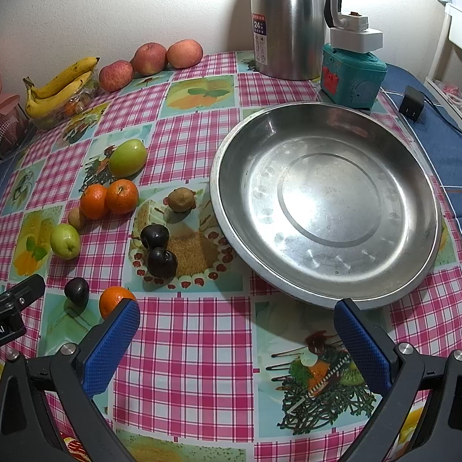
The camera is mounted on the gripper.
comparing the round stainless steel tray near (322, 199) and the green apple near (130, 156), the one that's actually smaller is the green apple.
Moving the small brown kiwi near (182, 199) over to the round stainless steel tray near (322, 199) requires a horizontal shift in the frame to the right.
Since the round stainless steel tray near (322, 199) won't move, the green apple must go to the right in the image to meet it.
